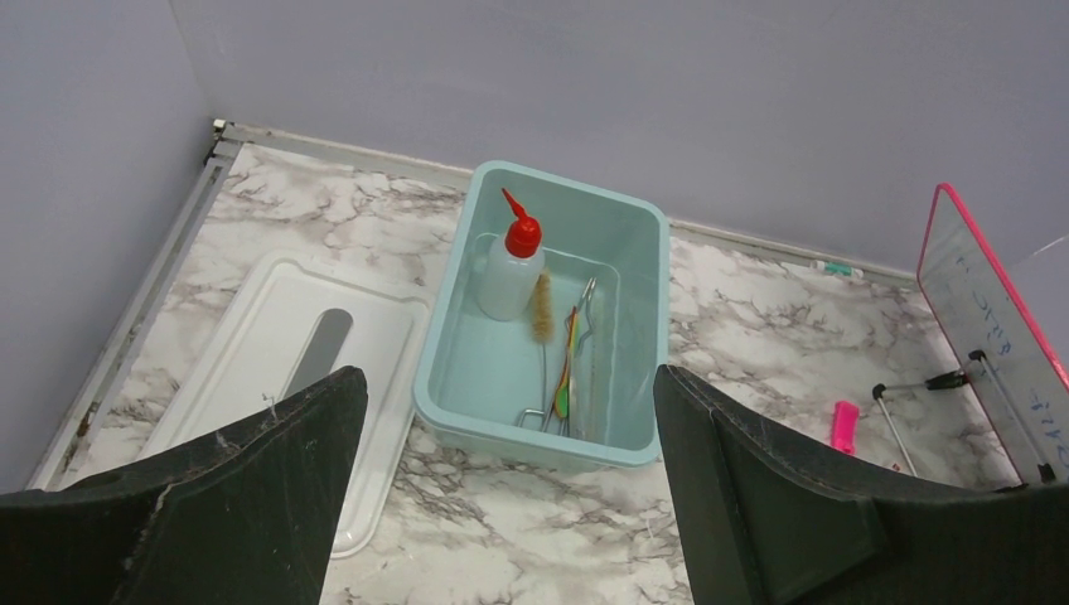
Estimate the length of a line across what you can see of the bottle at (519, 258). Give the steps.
True span ≈ 5.7 cm
Endpoints: (490, 251), (544, 264)
Span in pixels = √((544 − 490)² + (264 − 251)²) = 56 px
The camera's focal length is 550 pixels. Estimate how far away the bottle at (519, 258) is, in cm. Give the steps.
Distance from the camera = focal length × true span ÷ span in pixels = 550 × 5.7 ÷ 56 = 56.0 cm
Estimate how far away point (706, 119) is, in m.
0.65
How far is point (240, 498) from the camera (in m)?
0.08
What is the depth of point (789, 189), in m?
0.74
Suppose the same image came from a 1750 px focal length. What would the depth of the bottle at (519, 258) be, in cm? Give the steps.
Distance from the camera = focal length × true span ÷ span in pixels = 1750 × 5.7 ÷ 56 = 178.1 cm
